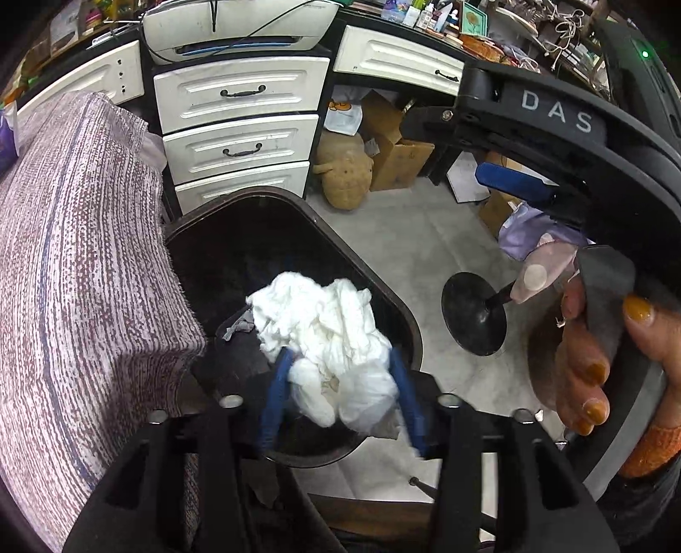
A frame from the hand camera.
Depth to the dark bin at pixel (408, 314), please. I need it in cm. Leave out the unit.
27.6

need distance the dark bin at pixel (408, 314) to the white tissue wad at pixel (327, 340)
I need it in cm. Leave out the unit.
17.1

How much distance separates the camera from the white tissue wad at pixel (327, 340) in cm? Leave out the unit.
12.5

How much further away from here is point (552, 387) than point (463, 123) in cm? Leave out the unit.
72.0

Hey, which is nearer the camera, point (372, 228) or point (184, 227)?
point (184, 227)

